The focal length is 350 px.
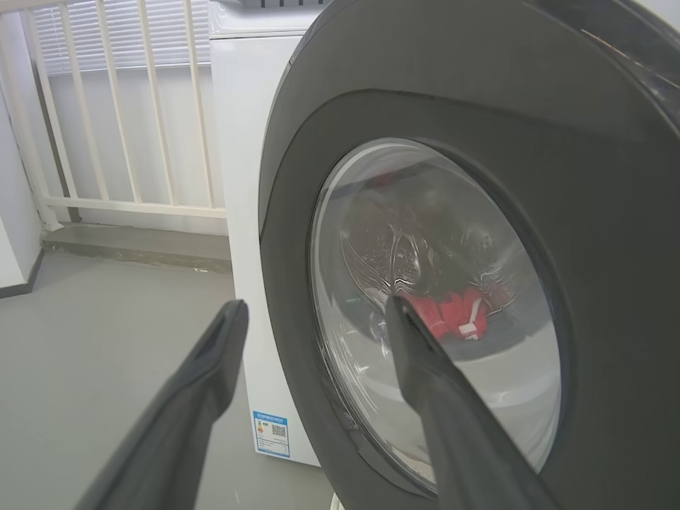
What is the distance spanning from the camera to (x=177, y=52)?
40.54 inches

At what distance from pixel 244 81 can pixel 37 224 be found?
1493 millimetres

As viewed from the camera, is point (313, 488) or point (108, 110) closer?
point (313, 488)

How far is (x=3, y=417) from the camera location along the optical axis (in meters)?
0.725

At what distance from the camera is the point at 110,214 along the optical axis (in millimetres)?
1447

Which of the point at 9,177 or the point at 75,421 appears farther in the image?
the point at 9,177

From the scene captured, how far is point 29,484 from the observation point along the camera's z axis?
1.934 ft

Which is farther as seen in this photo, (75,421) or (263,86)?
(75,421)

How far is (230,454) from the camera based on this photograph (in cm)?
67.4

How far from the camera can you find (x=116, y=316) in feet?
3.611

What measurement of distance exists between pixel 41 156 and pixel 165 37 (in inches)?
30.31

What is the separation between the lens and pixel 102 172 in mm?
1293

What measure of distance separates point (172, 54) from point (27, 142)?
0.742m

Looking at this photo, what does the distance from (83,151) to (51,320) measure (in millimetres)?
654

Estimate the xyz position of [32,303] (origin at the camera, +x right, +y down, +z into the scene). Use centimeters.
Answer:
(-110.5, 17.6, 116.7)

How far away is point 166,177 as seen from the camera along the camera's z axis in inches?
49.75

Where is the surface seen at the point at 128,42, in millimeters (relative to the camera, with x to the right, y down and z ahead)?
(-682, -688, 1041)

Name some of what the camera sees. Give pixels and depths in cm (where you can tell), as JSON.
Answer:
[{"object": "white railing", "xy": [115, 106], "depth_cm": 114.1}, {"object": "clothes", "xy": [452, 315]}]
